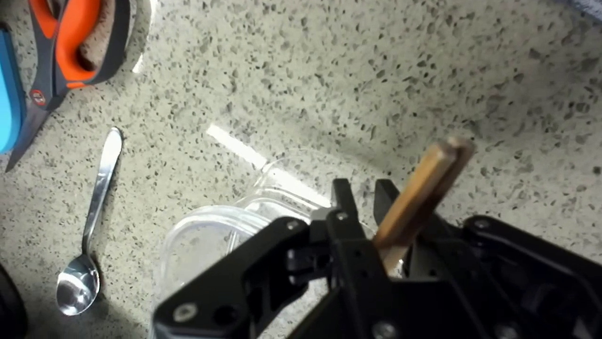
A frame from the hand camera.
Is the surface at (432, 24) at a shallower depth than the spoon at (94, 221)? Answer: yes
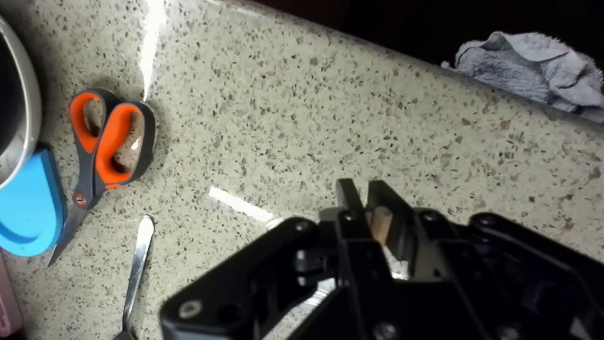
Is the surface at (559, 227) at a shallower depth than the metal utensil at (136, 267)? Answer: yes
